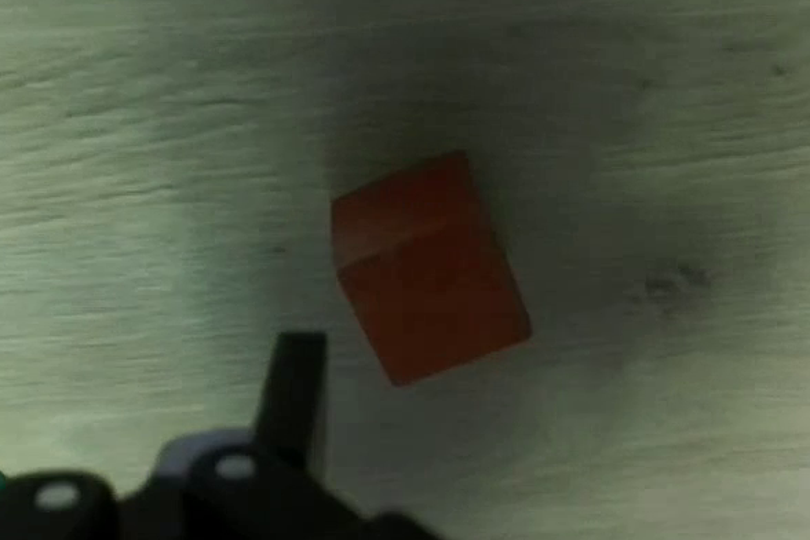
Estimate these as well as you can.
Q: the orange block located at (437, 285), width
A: 3.9 centimetres
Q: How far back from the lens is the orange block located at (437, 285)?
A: 24.3 centimetres
